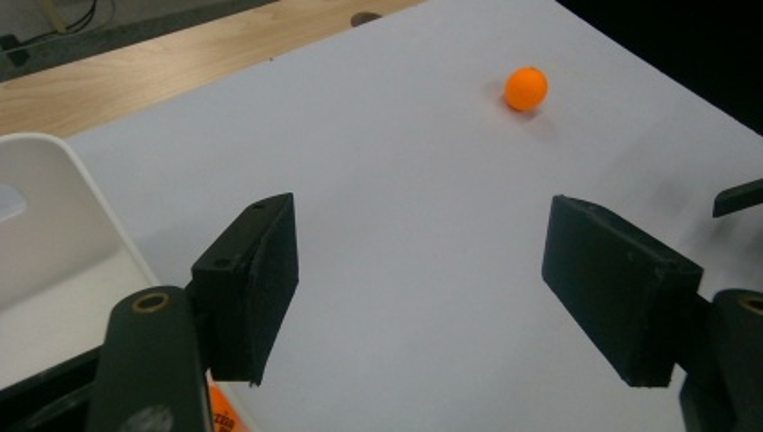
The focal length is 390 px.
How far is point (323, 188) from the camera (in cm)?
30.1
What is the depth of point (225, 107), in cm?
32.6
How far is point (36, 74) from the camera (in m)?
0.330
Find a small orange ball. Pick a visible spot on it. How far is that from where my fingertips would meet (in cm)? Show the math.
Where the fingertips would meet: at (416, 238), depth: about 11.2 cm
Small orange ball: at (526, 87), depth: about 36.8 cm
Ahead = object depth - fingertip depth = 36.8 - 11.2 = 25.6 cm
Right of the fingertips: about 12.8 cm
Down from the fingertips: about -12.8 cm
Distance = sqrt(ahead^2 + right^2 + down^2) = sqrt(25.6^2 + 12.8^2 + (-12.8)^2) = 31.4 cm
